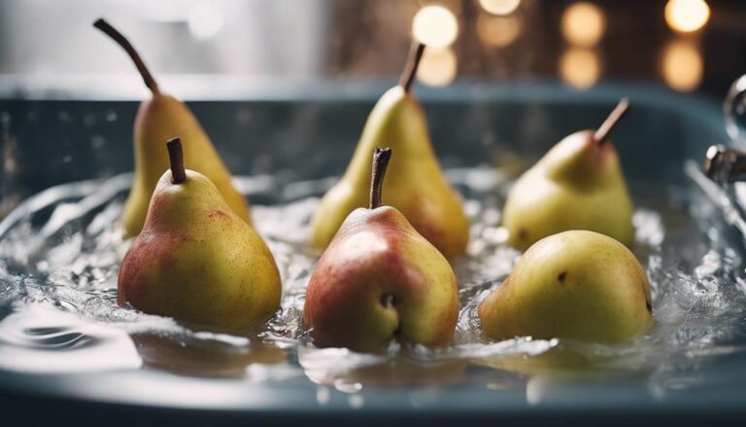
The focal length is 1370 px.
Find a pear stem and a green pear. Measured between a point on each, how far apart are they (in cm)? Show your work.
Pear stem: pixel (129, 52), depth ≈ 61.6 cm
Green pear: pixel (152, 148), depth ≈ 63.2 cm
Gap in the image plane ≈ 4.3 cm
Depth gap = 63.2 − 61.6 = 1.6 cm
Straight-line distance = √(gap in the image plane² + depth gap²) = √(4.3² + 1.6²) = 4.6 cm
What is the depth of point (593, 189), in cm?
63.9
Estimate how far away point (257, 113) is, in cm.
79.9
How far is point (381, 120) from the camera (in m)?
0.634
